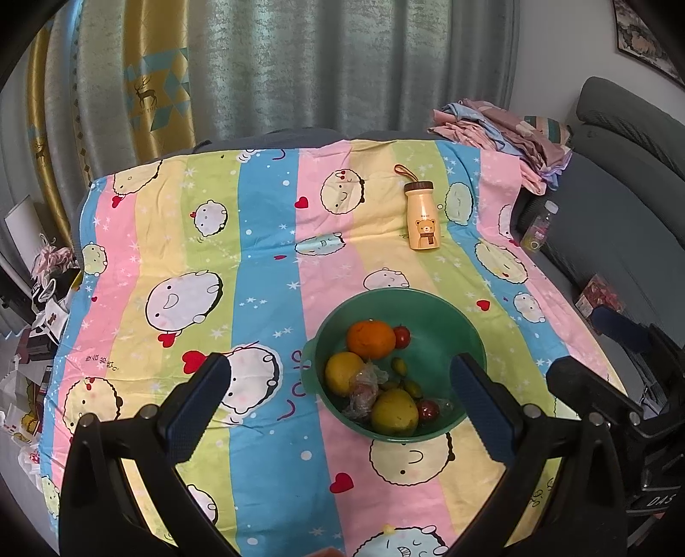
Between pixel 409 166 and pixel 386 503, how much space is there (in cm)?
60.4

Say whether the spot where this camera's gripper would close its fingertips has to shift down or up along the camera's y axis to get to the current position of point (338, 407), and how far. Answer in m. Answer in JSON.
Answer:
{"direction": "down", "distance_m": 0.116}

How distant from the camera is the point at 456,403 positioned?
0.940ft

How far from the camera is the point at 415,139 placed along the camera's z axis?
1.821ft

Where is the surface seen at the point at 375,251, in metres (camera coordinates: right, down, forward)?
(0.066, -0.059, 0.538)

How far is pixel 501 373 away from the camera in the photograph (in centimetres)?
33.6

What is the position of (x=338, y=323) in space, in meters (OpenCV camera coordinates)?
(-0.007, 0.056, 0.336)

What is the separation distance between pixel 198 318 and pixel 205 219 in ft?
0.692

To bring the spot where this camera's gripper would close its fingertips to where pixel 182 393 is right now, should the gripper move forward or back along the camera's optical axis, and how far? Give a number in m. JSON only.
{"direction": "back", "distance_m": 0.058}

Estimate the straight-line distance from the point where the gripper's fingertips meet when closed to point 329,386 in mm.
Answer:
197

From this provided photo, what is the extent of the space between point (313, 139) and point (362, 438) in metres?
0.568

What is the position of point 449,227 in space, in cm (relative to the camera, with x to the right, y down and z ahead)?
(26.3, -13.0, 60.7)

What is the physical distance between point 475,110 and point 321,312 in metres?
0.703

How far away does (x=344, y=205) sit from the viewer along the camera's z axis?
0.521m

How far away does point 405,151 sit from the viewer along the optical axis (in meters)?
0.536

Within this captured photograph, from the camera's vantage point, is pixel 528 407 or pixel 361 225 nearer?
pixel 528 407

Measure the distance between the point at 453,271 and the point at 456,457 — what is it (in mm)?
355

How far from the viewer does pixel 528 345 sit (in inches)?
14.73

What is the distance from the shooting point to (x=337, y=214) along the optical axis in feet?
1.717

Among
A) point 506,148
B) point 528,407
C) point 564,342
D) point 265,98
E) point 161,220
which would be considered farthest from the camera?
point 265,98

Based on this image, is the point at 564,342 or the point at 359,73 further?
the point at 359,73

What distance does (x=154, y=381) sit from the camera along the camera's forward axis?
303 mm

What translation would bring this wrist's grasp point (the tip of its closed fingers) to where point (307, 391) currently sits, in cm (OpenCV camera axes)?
(-3.9, 8.5, 13.3)

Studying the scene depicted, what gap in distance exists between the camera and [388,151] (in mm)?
526

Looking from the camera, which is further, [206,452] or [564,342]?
[564,342]

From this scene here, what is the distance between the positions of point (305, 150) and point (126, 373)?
1.794 ft

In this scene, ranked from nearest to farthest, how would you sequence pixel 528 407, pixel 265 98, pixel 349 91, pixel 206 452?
pixel 528 407 < pixel 206 452 < pixel 265 98 < pixel 349 91
